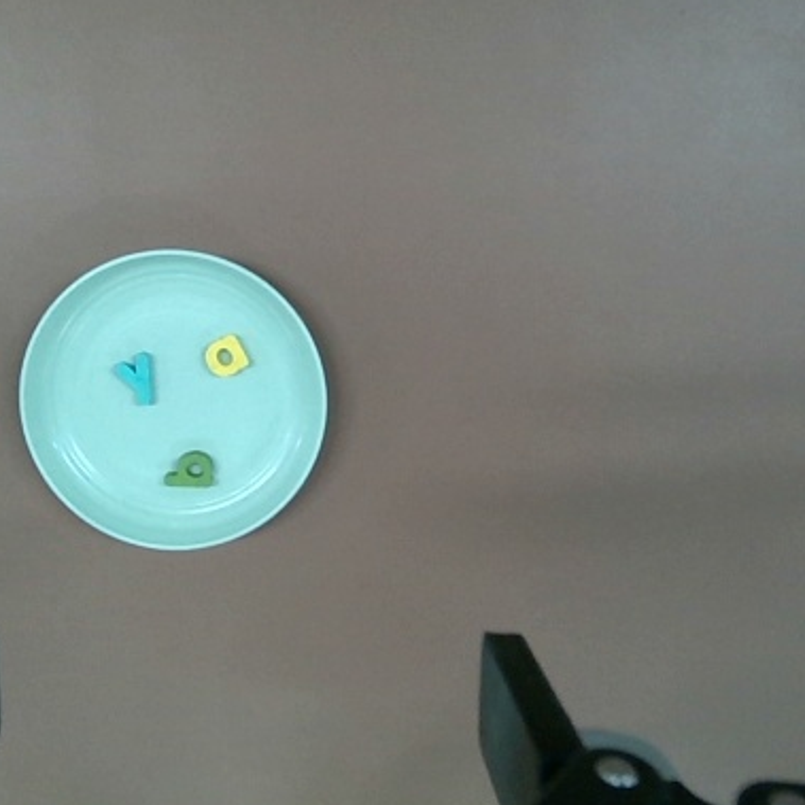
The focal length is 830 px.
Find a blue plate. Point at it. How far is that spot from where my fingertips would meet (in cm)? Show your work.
Where the fingertips would meet: at (246, 650), depth ≈ 16.4 cm
Blue plate: at (175, 389), depth ≈ 55.0 cm
Ahead = object depth - fingertip depth = 55.0 - 16.4 = 38.6 cm
Right of the fingertips ≈ -7.3 cm
Down from the fingertips ≈ -3.4 cm
Total distance = sqrt(ahead^2 + right^2 + down^2) = sqrt(38.6^2 + (-7.3)^2 + (-3.4)^2) = 39.4 cm
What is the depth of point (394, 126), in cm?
52.5
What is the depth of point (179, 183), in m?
0.533
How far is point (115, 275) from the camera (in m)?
0.527
